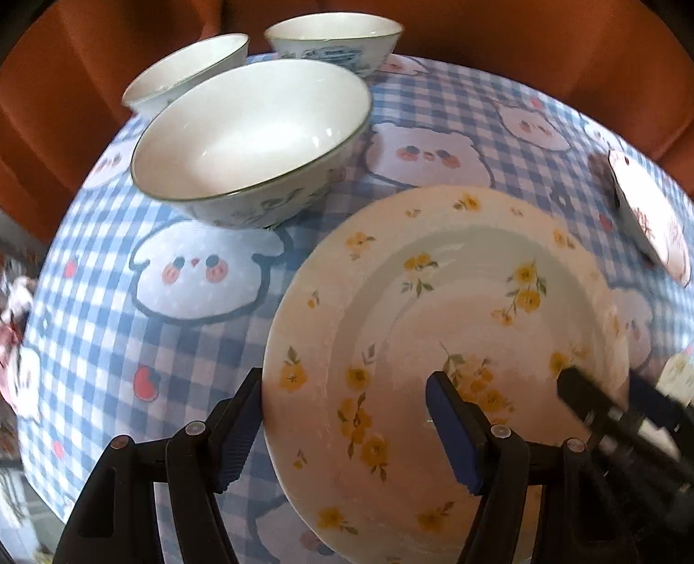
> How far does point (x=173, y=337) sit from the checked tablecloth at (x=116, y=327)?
57 millimeters
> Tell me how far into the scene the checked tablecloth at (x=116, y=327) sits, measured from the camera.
145 millimeters
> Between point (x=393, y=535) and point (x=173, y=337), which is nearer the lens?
point (x=393, y=535)
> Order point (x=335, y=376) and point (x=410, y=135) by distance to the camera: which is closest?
point (x=335, y=376)
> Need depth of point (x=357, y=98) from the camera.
118 millimeters
